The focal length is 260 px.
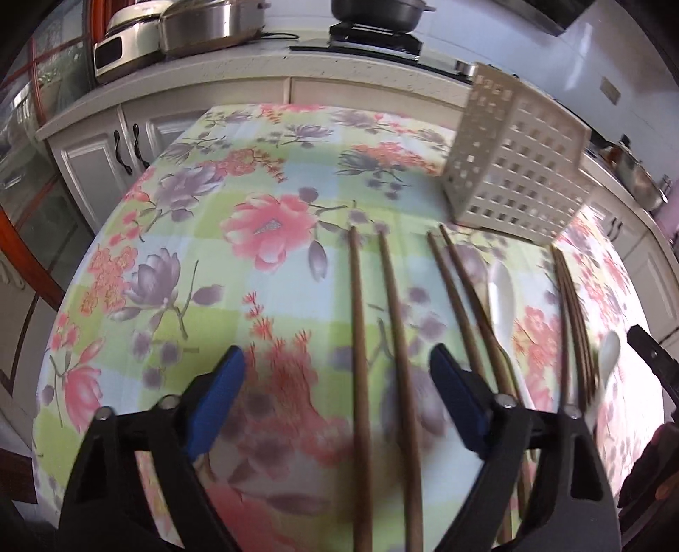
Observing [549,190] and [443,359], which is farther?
[549,190]

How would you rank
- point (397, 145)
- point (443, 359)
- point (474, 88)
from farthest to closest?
point (397, 145), point (474, 88), point (443, 359)

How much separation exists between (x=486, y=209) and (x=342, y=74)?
30.2 centimetres

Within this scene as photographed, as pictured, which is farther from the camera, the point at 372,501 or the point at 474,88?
the point at 474,88

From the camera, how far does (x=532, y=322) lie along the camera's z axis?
0.18m

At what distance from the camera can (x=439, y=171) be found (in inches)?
11.25

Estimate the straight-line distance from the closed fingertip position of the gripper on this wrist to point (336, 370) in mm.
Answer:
21

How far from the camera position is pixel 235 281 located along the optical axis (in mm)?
167

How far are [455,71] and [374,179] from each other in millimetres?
411

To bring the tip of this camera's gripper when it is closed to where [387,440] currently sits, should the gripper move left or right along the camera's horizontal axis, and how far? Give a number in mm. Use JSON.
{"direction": "right", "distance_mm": 27}

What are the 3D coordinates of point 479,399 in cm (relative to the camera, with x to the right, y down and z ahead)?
(4.6, 3.9, 7.0)

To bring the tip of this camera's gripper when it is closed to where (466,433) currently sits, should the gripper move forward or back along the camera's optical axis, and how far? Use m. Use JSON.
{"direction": "back", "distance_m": 0.061}

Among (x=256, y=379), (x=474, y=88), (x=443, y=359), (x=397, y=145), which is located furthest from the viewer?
(x=397, y=145)

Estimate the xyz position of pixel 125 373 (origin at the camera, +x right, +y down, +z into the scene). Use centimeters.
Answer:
(-13.7, 6.0, 11.9)

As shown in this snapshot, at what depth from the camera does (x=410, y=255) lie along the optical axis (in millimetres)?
198

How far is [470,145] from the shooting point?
192mm

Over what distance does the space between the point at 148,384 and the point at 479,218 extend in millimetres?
292

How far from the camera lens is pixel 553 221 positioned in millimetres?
204

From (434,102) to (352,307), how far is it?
39.4cm

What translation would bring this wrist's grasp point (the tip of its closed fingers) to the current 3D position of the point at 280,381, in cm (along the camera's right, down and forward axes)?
(-3.2, 2.1, 0.5)

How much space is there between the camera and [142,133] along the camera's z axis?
1.255 ft

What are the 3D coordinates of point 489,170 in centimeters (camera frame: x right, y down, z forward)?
(12.2, -8.8, 17.3)

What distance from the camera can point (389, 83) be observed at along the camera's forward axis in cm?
32.3

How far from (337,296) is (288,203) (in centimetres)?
10.0

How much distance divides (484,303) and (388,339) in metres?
0.09

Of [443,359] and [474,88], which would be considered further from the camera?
[474,88]

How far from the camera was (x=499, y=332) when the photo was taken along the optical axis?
159mm
